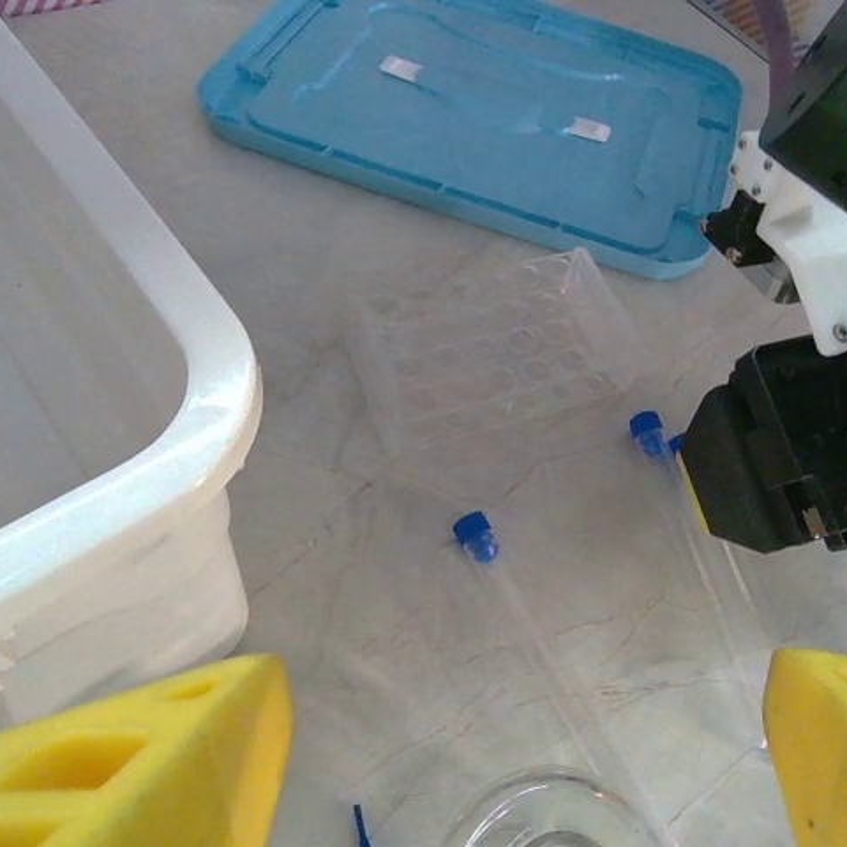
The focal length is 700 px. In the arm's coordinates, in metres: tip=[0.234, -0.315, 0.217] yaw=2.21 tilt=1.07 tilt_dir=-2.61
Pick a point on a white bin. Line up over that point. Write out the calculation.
White bin: pixel (66, 524)
Where the gripper would land: (426, 825)
Error right in the image ≈ -0.076 m
Error up in the image ≈ 0.030 m
Image right, in the arm's axes = (cos(yaw), sin(yaw)) = (cos(2.21), sin(2.21)) = (-0.597, 0.803)
Image up, in the arm's axes = (-sin(yaw), cos(yaw)) = (-0.803, -0.597)
Move = error right × image right + error up × image up = -0.076 × (-0.597, 0.803) + 0.030 × (-0.803, -0.597) = (0.021, -0.079) m
Target = tip + move = (0.234, -0.315) + (0.021, -0.079) = (0.255, -0.394) m
Distance to move = √(0.021² + (-0.079)²) = 0.082 m
Lined up before moving (within 0.02 m)? 0.082 ≥ 0.02, so no
